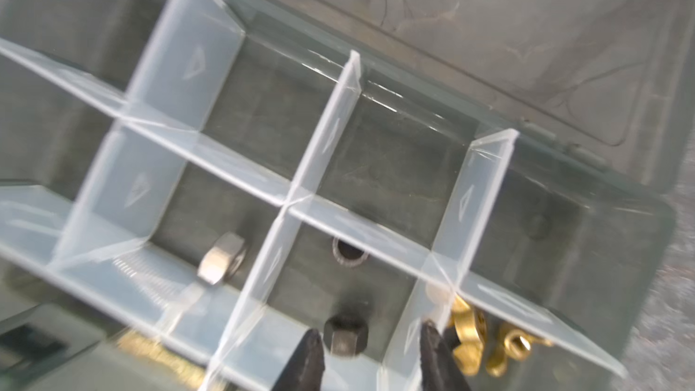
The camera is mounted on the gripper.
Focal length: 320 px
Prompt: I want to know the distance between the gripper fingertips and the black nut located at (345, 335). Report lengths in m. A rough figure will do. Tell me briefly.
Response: approx 0.07 metres

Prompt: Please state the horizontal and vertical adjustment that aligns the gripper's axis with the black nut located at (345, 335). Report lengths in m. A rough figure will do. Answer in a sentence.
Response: The sideways and vertical offset from the gripper's axis to the black nut located at (345, 335) is 0.01 metres left and 0.05 metres down.

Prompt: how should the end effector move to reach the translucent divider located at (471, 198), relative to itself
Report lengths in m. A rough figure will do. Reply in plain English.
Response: 0.04 metres right, 0.02 metres up and 0.06 metres forward in the hand's frame.

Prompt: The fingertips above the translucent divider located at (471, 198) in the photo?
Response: No.

